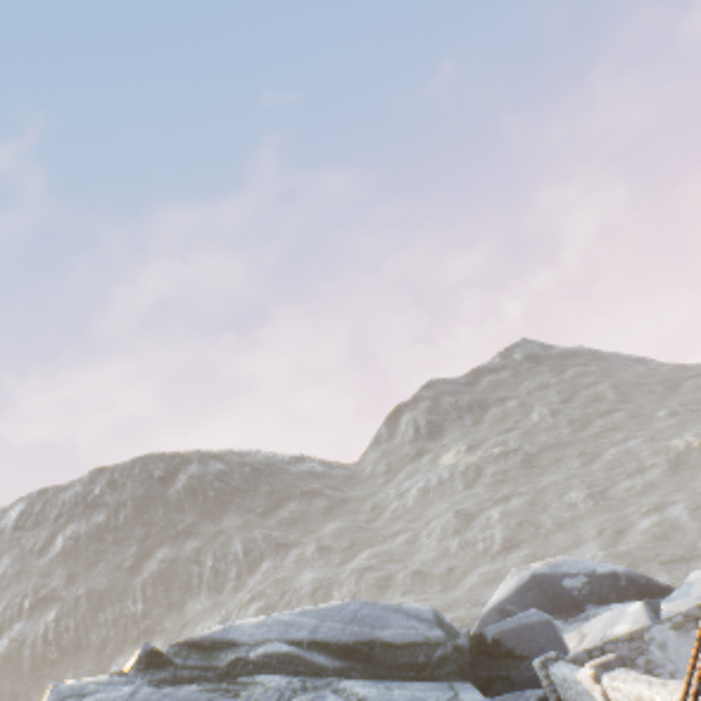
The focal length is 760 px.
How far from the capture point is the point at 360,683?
19659 mm

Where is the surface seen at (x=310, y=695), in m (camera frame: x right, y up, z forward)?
(-1.14, -8.61, 19.21)

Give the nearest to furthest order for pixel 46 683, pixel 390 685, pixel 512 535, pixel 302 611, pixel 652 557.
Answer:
pixel 390 685, pixel 302 611, pixel 652 557, pixel 512 535, pixel 46 683

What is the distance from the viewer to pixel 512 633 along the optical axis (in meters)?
22.9

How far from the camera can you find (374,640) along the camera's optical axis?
2229 centimetres

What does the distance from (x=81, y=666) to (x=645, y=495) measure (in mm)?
58096

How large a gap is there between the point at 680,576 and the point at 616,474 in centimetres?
3125

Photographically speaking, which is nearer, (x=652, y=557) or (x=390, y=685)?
(x=390, y=685)

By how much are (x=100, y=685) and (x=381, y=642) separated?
783 cm

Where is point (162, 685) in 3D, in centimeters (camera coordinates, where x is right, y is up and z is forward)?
(-515, -901, 2024)

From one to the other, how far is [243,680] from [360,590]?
2010 inches

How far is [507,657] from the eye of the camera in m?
22.6

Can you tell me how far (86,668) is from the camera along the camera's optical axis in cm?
7775

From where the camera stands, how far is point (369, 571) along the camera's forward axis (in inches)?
2854

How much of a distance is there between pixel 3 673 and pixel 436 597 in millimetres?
47904

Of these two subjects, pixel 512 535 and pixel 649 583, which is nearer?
pixel 649 583

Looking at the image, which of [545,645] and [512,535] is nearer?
[545,645]

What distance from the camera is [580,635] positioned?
26.0 metres

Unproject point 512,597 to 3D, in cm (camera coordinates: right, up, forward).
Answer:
(600, -955, 3041)

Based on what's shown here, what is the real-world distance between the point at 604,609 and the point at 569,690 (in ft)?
34.1

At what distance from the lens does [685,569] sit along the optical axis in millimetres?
50346

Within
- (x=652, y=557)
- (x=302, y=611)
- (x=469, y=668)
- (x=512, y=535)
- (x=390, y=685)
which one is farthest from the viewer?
(x=512, y=535)

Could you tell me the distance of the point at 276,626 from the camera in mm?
22891
